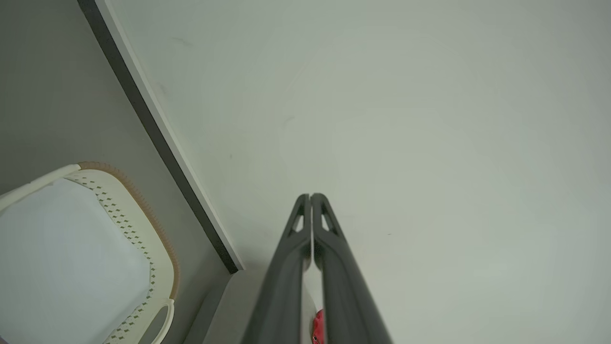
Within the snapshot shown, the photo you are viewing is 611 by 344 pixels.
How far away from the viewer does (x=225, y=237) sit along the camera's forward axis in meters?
0.798

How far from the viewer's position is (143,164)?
0.591 metres

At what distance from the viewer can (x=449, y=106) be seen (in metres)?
0.510

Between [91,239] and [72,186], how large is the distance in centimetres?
9.7

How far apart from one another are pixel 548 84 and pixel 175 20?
31.15 inches

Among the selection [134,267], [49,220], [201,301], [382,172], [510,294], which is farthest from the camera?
[510,294]

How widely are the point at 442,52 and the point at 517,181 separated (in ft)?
1.326

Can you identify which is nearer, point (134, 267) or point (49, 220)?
point (49, 220)

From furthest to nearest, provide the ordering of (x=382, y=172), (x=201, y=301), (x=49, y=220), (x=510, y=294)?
(x=510, y=294) > (x=201, y=301) > (x=382, y=172) > (x=49, y=220)

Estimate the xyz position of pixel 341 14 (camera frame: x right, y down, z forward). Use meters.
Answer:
(0.068, -0.323, 0.440)

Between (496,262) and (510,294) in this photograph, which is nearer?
(496,262)

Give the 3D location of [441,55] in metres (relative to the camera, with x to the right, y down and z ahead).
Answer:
(0.274, -0.255, 0.460)

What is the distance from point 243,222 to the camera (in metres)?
0.764

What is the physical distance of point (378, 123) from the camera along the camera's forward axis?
1.795 feet

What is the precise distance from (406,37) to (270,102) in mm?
312

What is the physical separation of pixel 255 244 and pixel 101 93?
59.2cm

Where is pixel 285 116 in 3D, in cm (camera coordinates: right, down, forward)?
(-4.9, -15.7, 55.9)

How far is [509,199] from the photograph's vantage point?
2.033 feet

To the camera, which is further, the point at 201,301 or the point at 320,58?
the point at 201,301

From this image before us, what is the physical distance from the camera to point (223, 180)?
67.9cm

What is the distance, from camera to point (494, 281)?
0.805 m

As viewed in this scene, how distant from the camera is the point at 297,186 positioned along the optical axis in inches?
26.19

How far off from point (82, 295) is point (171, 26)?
0.531 m
